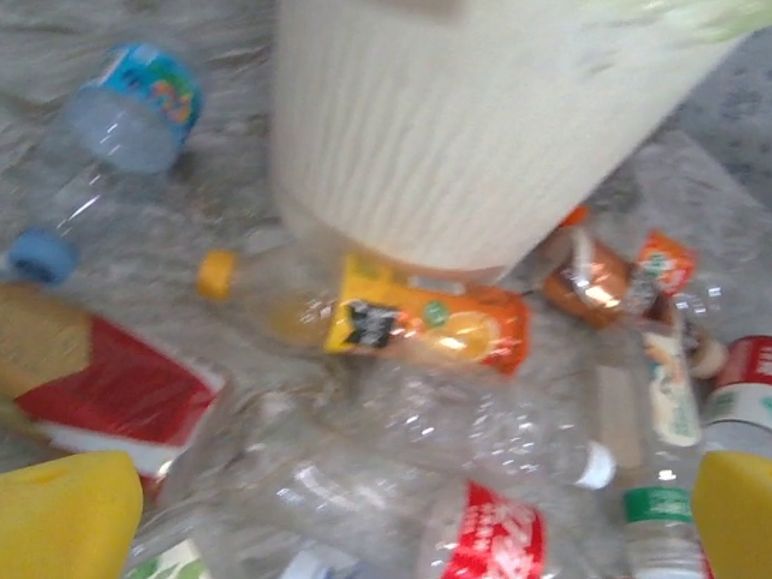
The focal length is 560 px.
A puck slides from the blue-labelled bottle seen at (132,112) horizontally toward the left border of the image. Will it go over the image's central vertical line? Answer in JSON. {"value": "no"}
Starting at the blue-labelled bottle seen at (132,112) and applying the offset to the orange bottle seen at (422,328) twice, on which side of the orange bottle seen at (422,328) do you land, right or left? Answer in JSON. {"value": "right"}
